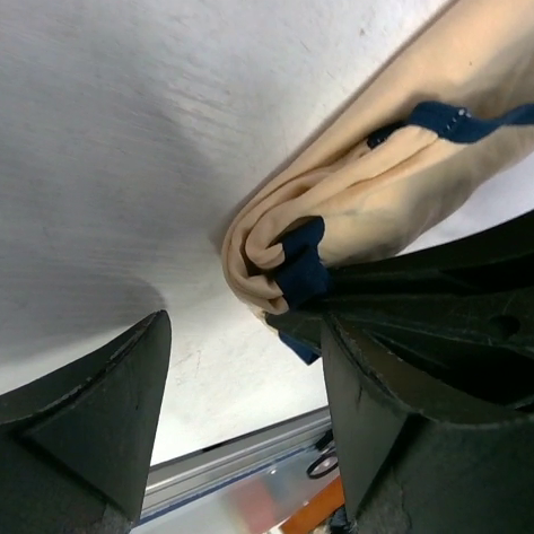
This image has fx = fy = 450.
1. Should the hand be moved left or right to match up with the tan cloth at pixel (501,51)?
Right.
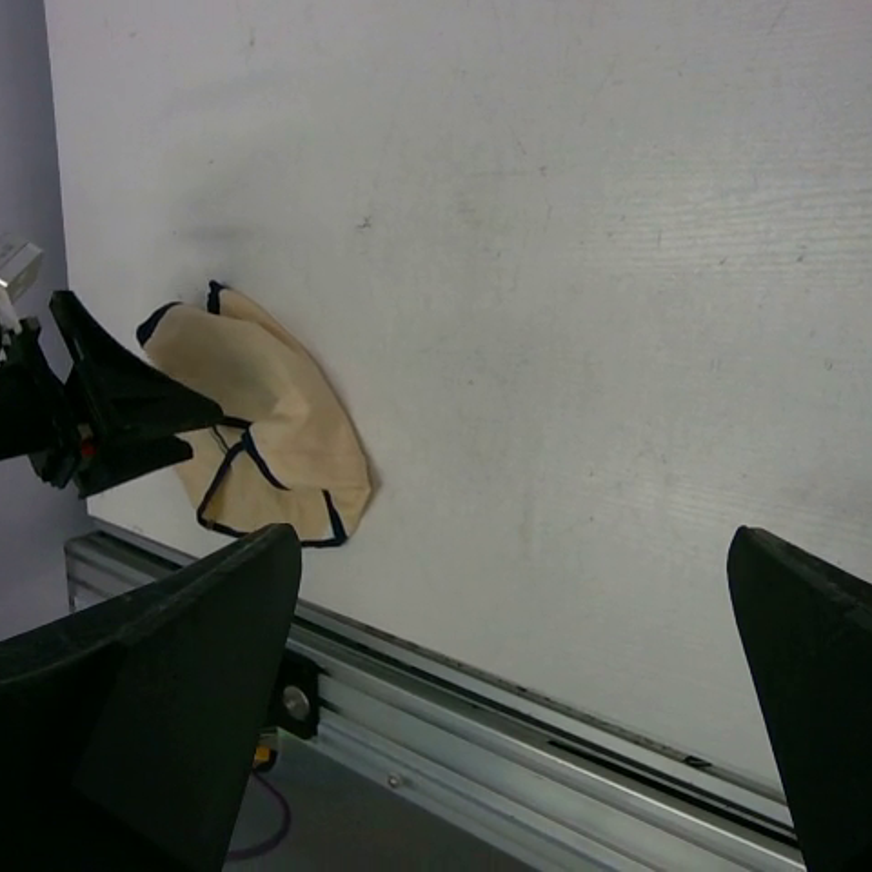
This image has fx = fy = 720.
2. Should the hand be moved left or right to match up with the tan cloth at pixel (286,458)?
Left.
